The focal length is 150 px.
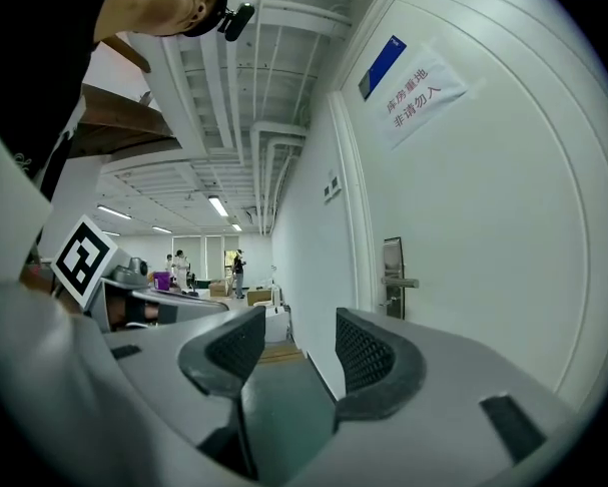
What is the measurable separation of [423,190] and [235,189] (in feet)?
9.770

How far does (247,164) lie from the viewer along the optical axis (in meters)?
1.934

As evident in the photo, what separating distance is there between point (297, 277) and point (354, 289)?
116.6 cm

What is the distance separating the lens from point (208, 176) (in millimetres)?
2217

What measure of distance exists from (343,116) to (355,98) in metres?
0.113

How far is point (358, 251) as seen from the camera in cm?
59.3

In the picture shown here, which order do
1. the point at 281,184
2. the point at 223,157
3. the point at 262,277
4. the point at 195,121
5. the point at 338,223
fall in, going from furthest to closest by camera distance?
the point at 262,277, the point at 281,184, the point at 223,157, the point at 195,121, the point at 338,223

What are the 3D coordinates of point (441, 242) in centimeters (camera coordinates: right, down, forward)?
(32.4, 0.2, 28.8)

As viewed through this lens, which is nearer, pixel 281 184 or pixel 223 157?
pixel 223 157

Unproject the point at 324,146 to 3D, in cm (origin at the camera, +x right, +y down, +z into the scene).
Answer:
(13.5, -63.8, 88.9)

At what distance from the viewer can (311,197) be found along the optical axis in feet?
3.928

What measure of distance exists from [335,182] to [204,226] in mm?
4174

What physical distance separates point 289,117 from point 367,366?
177.3 centimetres

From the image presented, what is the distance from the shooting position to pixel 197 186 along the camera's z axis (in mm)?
2237

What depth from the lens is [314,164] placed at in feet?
3.590

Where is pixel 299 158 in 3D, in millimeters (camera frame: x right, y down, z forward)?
(-41, -911, 1493)

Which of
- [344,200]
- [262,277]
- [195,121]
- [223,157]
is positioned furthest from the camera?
[262,277]

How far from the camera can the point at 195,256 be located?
3.698 metres

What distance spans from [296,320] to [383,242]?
5.796ft

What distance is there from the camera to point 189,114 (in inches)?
34.62

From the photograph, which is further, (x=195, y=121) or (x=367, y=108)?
(x=195, y=121)

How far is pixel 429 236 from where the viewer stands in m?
0.320
